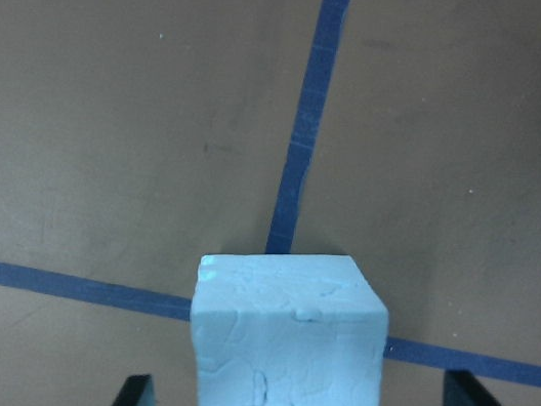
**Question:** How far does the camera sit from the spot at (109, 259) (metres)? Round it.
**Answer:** 0.19 m

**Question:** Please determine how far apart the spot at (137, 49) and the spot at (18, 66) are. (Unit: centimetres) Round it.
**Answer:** 4 cm

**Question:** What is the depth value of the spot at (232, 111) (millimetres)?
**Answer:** 182 mm

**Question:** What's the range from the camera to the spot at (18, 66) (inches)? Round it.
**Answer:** 7 in

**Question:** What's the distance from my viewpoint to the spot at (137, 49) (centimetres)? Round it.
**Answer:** 18 cm

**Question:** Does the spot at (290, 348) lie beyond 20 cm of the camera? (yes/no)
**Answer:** no

